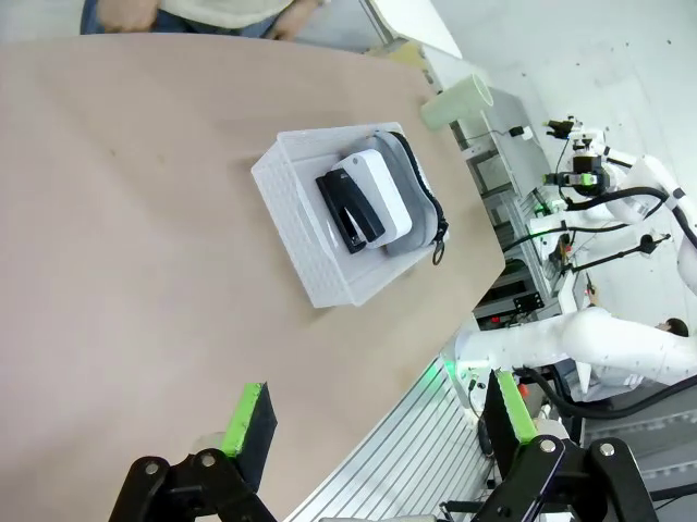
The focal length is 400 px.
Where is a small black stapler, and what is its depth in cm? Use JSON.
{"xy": [346, 209], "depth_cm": 53.6}
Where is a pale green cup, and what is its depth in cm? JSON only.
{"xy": [459, 100], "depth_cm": 81.4}
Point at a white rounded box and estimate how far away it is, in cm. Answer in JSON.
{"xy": [377, 194], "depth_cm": 53.7}
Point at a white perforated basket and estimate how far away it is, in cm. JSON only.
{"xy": [294, 190], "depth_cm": 42.9}
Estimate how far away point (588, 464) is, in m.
0.08
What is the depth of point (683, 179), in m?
1.90
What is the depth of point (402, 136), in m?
0.58
